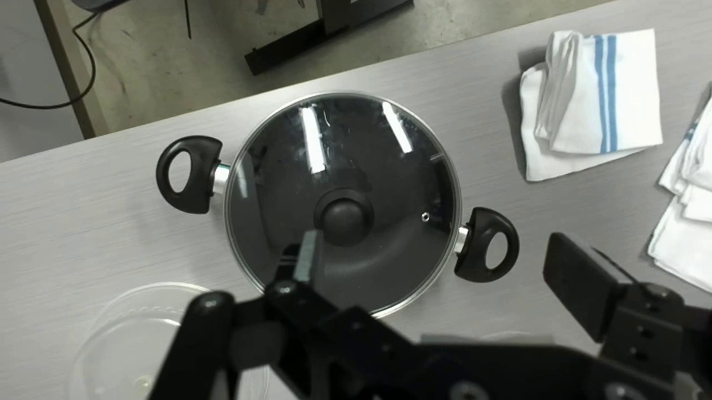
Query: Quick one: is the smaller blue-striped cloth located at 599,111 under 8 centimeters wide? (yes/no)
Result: No.
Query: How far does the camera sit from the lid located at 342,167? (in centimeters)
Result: 44.0
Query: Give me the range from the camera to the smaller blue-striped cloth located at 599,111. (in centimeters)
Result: 51.0
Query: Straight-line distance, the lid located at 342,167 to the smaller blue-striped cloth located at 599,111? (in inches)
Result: 13.2
